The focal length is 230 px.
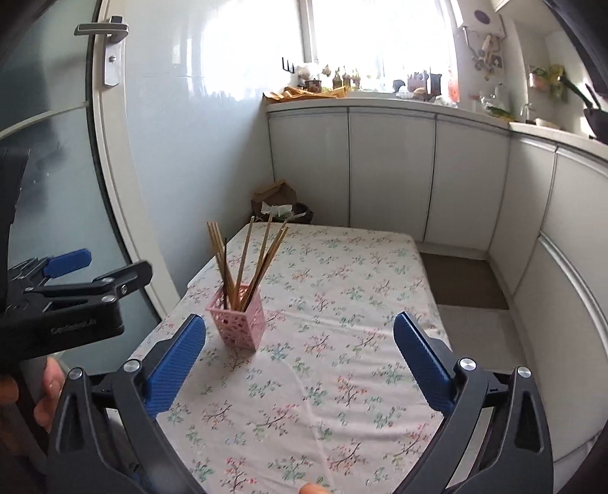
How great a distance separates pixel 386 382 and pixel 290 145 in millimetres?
1089

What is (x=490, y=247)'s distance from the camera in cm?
96.0

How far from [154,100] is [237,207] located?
563 mm

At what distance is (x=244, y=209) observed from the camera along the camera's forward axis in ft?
3.279

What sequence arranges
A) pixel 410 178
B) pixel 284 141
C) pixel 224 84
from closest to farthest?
pixel 224 84 < pixel 410 178 < pixel 284 141

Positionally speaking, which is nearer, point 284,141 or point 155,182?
point 155,182

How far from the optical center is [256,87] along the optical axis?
89.8 centimetres

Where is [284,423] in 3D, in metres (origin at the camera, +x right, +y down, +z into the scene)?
(-0.023, 0.252, 0.274)

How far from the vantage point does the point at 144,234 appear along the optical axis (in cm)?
41.6

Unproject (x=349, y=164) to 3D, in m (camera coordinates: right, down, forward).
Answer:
(0.232, -0.411, 1.044)

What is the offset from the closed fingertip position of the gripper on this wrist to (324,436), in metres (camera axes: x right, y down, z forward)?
(0.033, 0.224, 0.122)

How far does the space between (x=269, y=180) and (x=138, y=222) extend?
861mm

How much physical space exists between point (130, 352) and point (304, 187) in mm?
1050

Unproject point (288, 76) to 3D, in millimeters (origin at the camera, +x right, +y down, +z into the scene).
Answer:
(-73, -1094, 1171)

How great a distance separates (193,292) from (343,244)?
17.39 inches

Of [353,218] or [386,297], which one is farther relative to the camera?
[353,218]

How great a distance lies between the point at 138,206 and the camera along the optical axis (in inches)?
15.35

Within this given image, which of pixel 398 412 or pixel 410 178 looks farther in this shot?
pixel 410 178

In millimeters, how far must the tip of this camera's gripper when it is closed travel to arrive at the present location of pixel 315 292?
407

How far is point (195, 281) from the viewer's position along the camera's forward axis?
0.588 m

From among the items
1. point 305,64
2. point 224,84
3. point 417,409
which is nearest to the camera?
point 417,409

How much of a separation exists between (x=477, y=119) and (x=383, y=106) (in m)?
0.448

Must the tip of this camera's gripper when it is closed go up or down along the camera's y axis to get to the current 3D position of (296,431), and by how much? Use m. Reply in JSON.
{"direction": "down", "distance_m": 0.221}

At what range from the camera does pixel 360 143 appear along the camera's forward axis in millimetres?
974

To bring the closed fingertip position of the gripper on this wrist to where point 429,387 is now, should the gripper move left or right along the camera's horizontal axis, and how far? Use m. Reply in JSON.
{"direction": "right", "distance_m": 0.051}

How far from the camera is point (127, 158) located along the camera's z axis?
34.1 centimetres

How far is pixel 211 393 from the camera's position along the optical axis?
1.041ft
